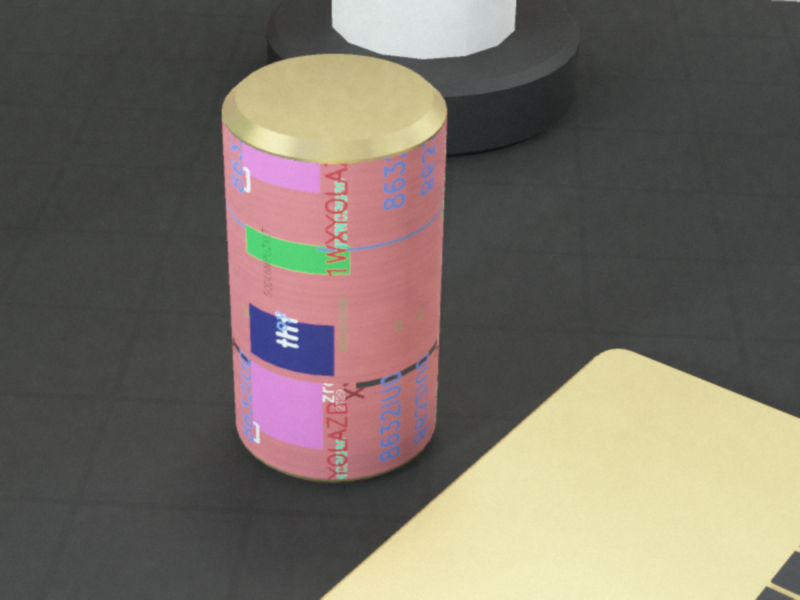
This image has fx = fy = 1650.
The distance from the camera to the point at (350, 474) is 0.517 m.
In this image, the depth of the can at (335, 263) is roughly 0.474 m.
As the crow flies, the point at (21, 230) to the can at (335, 263) is 0.222 m.
As the crow flies, the point at (295, 62) to the point at (762, 57) is 0.370 m.
Between the point at (350, 474) and the point at (384, 386), the distance is 0.033 m.
